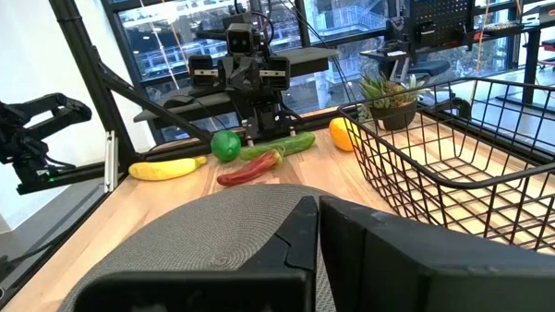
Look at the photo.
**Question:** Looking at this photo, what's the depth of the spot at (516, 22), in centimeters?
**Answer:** approx. 238.3 cm

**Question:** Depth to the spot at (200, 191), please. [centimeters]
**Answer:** approx. 56.5 cm

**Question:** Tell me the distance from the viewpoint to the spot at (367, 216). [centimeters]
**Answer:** approx. 7.8 cm

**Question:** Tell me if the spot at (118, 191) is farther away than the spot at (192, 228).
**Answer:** yes

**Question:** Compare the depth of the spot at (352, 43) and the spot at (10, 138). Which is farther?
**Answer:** the spot at (352, 43)

